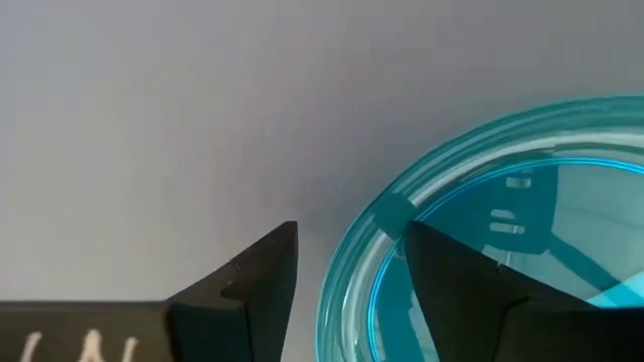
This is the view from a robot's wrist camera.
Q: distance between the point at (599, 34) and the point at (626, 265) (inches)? 2.8 in
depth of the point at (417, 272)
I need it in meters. 0.099 m
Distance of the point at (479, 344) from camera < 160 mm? yep
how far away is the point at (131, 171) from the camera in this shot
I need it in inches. 4.7 in
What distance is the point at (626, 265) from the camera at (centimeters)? 10.3 cm
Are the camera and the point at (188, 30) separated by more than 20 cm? nope
